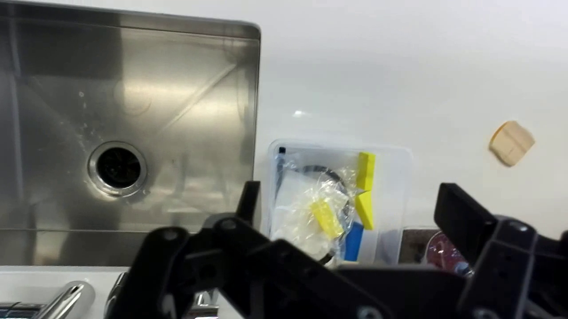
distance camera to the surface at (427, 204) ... 580 mm.
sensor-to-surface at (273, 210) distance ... 518 mm.
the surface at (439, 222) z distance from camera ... 154 mm.
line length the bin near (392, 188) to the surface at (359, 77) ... 199 mm.
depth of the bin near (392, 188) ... 566 mm.
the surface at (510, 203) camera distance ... 597 mm.
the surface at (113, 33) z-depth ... 628 mm.
